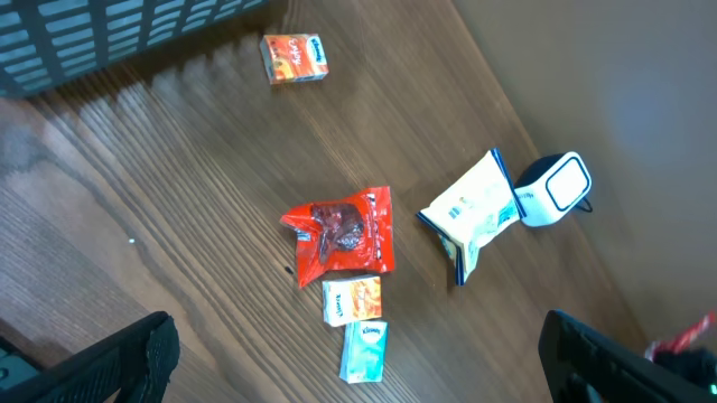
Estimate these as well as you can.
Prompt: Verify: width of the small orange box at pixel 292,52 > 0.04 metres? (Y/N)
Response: Y

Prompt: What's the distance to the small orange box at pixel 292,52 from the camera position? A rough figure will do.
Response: ~0.44 metres

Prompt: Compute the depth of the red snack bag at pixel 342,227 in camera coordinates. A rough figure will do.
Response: ~0.42 metres

